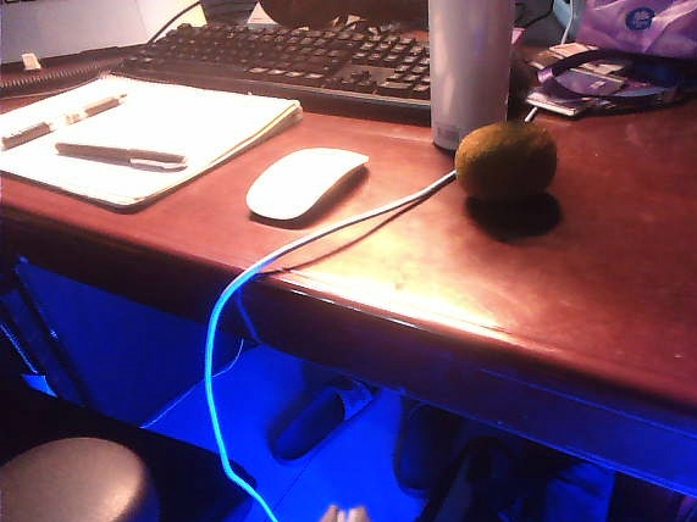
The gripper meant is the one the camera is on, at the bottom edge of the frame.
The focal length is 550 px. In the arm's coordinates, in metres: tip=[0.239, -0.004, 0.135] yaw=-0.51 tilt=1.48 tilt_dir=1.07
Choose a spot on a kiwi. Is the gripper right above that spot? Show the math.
Kiwi: at (505, 159)
Where the gripper would land: below the picture
Offset right in the picture ≈ 0.070 m
Offset up in the picture ≈ 0.296 m
Picture right, in the arm's axes = (cos(yaw), sin(yaw)) = (cos(-0.51), sin(-0.51)) = (0.873, -0.488)
Picture up, in the arm's axes = (-sin(yaw), cos(yaw)) = (0.488, 0.873)
Move = offset right × picture right + offset up × picture up = 0.070 × (0.873, -0.488) + 0.296 × (0.488, 0.873) = (0.206, 0.224) m
Goal = tip + move = (0.239, -0.004) + (0.206, 0.224) = (0.445, 0.220) m
Length of the move = √(0.206² + 0.224²) = 0.304 m
Lined up (within 0.02 m)? 0.304 ≥ 0.02, so no
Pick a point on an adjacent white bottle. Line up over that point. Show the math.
Adjacent white bottle: at (470, 31)
Where the gripper would land: below the picture
Offset right in the picture ≈ 0.055 m
Offset up in the picture ≈ 0.399 m
Picture right, in the arm's axes = (cos(yaw), sin(yaw)) = (cos(-0.51), sin(-0.51)) = (0.873, -0.488)
Picture up, in the arm's axes = (-sin(yaw), cos(yaw)) = (0.488, 0.873)
Move = offset right × picture right + offset up × picture up = 0.055 × (0.873, -0.488) + 0.399 × (0.488, 0.873) = (0.243, 0.321) m
Goal = tip + move = (0.239, -0.004) + (0.243, 0.321) = (0.482, 0.317) m
Length of the move = √(0.243² + 0.321²) = 0.403 m
Already lined up (within 0.02 m)? 0.403 ≥ 0.02, so no
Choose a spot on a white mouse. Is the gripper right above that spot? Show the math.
White mouse: at (294, 183)
Where the gripper would land: below the picture
Offset right in the picture ≈ -0.082 m
Offset up in the picture ≈ 0.332 m
Picture right, in the arm's axes = (cos(yaw), sin(yaw)) = (cos(-0.51), sin(-0.51)) = (0.873, -0.488)
Picture up, in the arm's axes = (-sin(yaw), cos(yaw)) = (0.488, 0.873)
Move = offset right × picture right + offset up × picture up = -0.082 × (0.873, -0.488) + 0.332 × (0.488, 0.873) = (0.090, 0.330) m
Goal = tip + move = (0.239, -0.004) + (0.090, 0.330) = (0.329, 0.326) m
Length of the move = √(0.090² + 0.330²) = 0.342 m
Lined up (within 0.02 m)? 0.342 ≥ 0.02, so no
